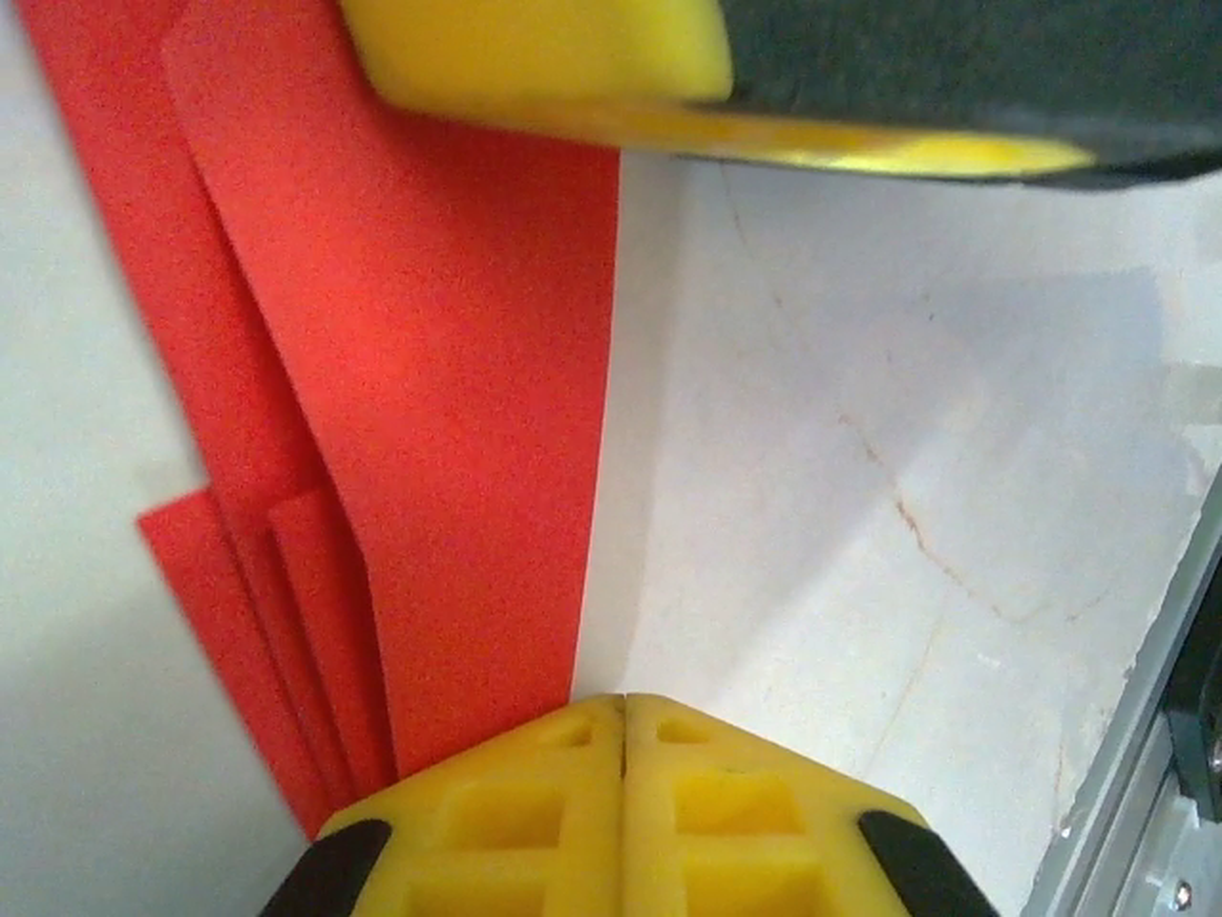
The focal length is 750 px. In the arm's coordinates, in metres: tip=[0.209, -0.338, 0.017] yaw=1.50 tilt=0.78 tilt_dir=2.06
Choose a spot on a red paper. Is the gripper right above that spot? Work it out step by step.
Red paper: at (440, 383)
Going straight down, the gripper lands at: (606, 727)
Gap right in the image ≈ -0.024 m
Gap up in the image ≈ 0.043 m
Image right, in the arm's axes = (cos(yaw), sin(yaw)) = (cos(1.50), sin(1.50)) = (0.071, 0.997)
Image up, in the arm's axes = (-sin(yaw), cos(yaw)) = (-0.997, 0.071)
Move = gap right · image right + gap up · image up = -0.024 · (0.071, 0.997) + 0.043 · (-0.997, 0.071) = (-0.045, -0.021) m
New position = tip + move = (0.209, -0.338) + (-0.045, -0.021) = (0.164, -0.359) m
Distance to move = √((-0.045)² + (-0.021)²) = 0.050 m
Lined up (within 0.02 m)? 0.050 ≥ 0.02, so no
